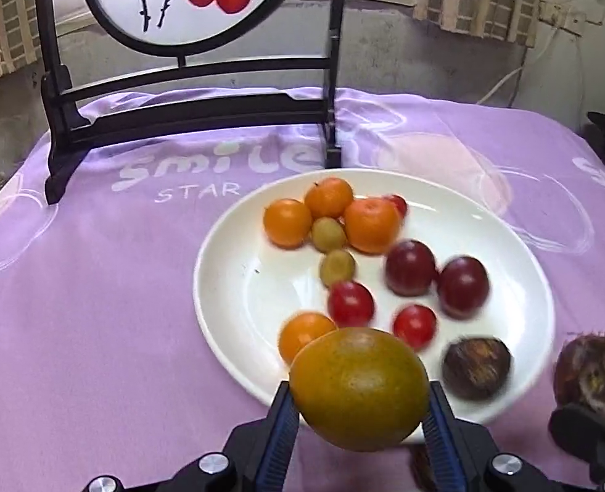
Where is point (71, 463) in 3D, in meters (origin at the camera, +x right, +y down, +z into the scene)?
(-0.152, 0.126, 0.176)

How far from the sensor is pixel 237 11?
33.2 cm

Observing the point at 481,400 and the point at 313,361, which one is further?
the point at 481,400

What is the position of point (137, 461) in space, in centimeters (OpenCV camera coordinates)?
(-10.3, 12.1, 18.3)

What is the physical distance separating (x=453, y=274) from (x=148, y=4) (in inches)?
16.69

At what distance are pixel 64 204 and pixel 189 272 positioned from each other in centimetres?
21.9

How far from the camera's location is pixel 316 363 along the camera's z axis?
10.0 cm

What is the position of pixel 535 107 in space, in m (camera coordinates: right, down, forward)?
(0.740, -0.491, 1.025)

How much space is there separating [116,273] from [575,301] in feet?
1.294

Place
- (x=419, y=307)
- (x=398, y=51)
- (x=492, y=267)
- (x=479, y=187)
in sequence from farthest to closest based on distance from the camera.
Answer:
1. (x=398, y=51)
2. (x=479, y=187)
3. (x=492, y=267)
4. (x=419, y=307)

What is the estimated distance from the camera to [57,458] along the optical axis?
0.581 ft

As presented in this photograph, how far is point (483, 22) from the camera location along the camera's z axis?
72.3cm

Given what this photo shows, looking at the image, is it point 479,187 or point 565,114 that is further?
point 565,114

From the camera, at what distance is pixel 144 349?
24.1 cm

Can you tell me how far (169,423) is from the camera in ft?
0.665

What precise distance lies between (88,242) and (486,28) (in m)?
0.933

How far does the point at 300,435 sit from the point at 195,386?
7.4cm

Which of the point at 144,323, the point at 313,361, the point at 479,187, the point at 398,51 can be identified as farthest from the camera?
the point at 398,51

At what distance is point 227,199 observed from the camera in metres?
0.355

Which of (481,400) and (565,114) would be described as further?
(565,114)

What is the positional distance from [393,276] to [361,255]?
47 millimetres

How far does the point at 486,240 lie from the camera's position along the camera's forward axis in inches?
11.81

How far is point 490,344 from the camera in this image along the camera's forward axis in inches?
7.84
